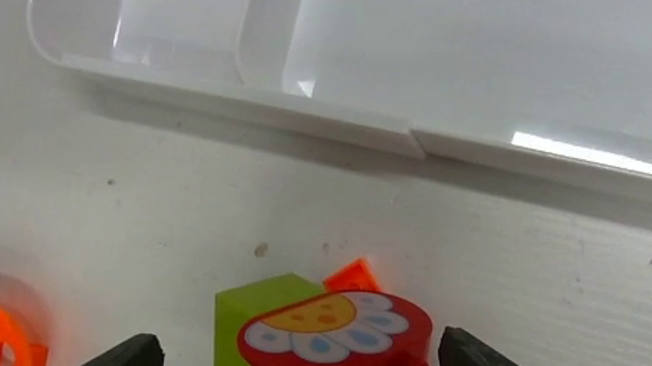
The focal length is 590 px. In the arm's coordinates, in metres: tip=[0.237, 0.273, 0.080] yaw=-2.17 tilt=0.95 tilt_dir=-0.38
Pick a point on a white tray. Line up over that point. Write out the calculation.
White tray: pixel (609, 39)
Where the gripper would land: (304, 342)
Offset right in the image ≈ 0.083 m
Offset up in the image ≈ 0.089 m
Image right, in the arm's axes = (cos(yaw), sin(yaw)) = (cos(-2.17), sin(-2.17)) = (-0.564, -0.826)
Image up, in the arm's axes = (-sin(yaw), cos(yaw)) = (0.826, -0.564)
Move = offset right × image right + offset up × image up = 0.083 × (-0.564, -0.826) + 0.089 × (0.826, -0.564) = (0.027, -0.119) m
New position = tip + move = (0.237, 0.273) + (0.027, -0.119) = (0.264, 0.154) m
Length of the move = √(0.027² + (-0.119)²) = 0.122 m
Lined up already (within 0.02 m)? 0.122 ≥ 0.02, so no
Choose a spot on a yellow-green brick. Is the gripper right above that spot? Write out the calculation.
Yellow-green brick: pixel (239, 304)
Where the gripper would land: (304, 342)
Offset right in the image ≈ -0.026 m
Offset up in the image ≈ 0.010 m
Image right, in the arm's axes = (cos(yaw), sin(yaw)) = (cos(-2.17), sin(-2.17)) = (-0.564, -0.826)
Image up, in the arm's axes = (-sin(yaw), cos(yaw)) = (0.826, -0.564)
Move = offset right × image right + offset up × image up = -0.026 × (-0.564, -0.826) + 0.010 × (0.826, -0.564) = (0.023, 0.016) m
New position = tip + move = (0.237, 0.273) + (0.023, 0.016) = (0.260, 0.289) m
Length of the move = √(0.023² + 0.016²) = 0.028 m
Lined up (within 0.02 m)? 0.028 ≥ 0.02, so no
